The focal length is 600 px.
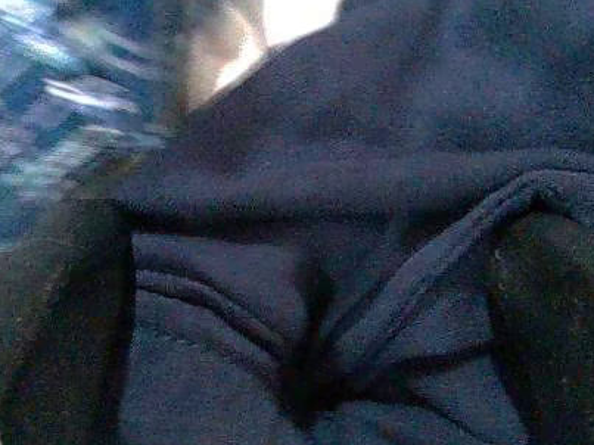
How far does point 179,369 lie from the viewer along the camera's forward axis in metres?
0.087

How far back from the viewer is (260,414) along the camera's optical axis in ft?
0.293

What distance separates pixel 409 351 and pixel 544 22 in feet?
0.212

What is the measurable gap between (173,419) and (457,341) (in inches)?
1.80

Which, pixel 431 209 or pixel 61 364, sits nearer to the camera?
pixel 61 364

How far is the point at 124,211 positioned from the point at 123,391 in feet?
0.092

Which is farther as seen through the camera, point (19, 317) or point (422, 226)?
point (422, 226)

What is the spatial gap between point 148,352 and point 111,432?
0.012 meters

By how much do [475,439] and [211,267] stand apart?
0.049m

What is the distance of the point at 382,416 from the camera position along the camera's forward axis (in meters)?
0.102

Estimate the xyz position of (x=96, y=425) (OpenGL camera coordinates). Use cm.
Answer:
(-2.9, -2.9, -8.6)

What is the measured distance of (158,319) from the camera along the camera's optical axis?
0.091 meters

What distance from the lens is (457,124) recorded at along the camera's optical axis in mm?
108

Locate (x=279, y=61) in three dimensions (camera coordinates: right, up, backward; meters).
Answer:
(-0.003, 0.030, -0.110)

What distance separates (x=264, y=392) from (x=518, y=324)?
39 mm

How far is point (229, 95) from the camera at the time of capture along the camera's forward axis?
0.350 feet

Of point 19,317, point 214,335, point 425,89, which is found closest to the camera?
point 19,317

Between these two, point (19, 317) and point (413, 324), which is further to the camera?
point (413, 324)

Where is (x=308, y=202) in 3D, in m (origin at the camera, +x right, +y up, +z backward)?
(0.002, 0.004, -0.108)

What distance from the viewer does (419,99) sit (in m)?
0.113

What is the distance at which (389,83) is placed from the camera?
0.116 metres

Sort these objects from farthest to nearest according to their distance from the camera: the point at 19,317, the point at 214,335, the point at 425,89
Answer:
the point at 425,89
the point at 214,335
the point at 19,317

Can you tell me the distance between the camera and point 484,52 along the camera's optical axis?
0.361ft
